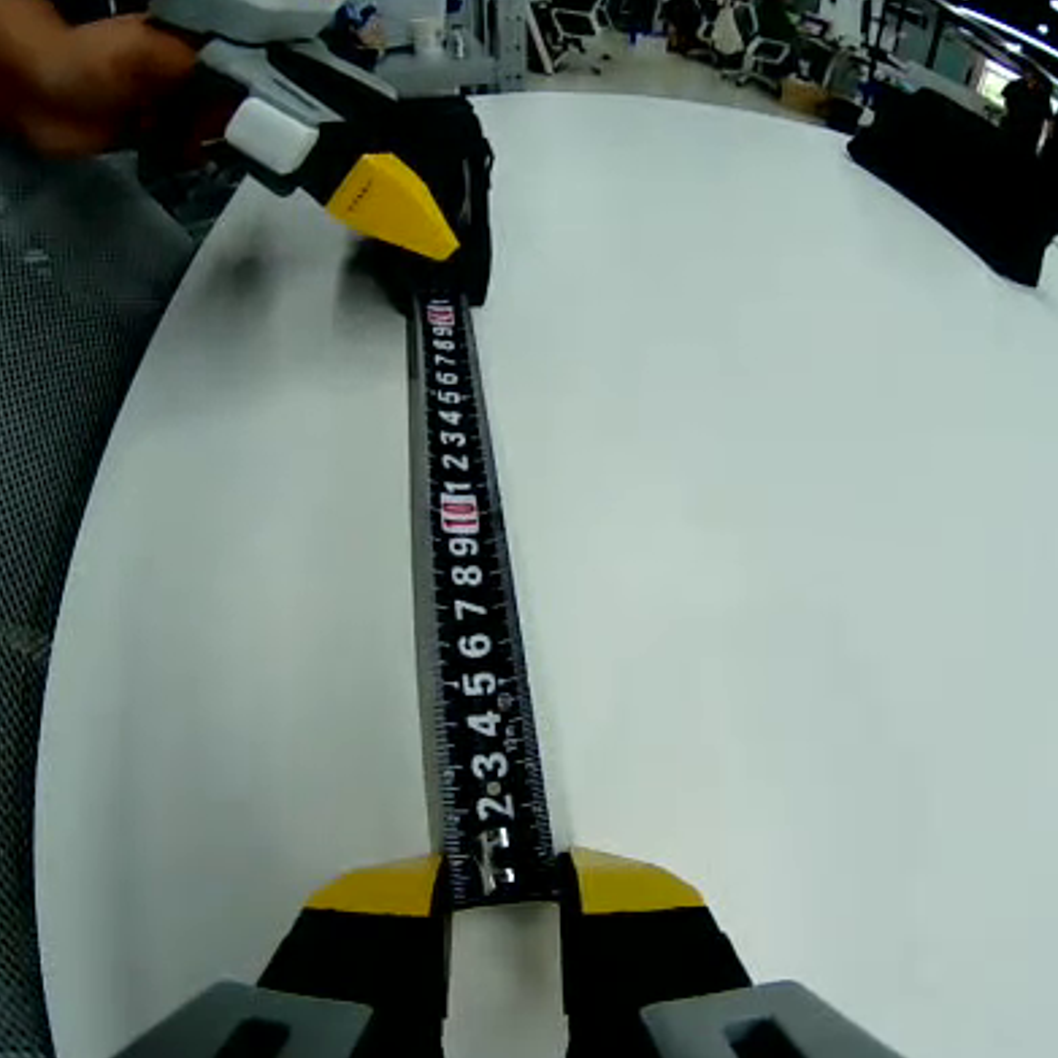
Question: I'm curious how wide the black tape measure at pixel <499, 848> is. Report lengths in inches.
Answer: 1.0 in

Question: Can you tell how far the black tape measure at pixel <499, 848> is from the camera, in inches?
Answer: 4.5 in

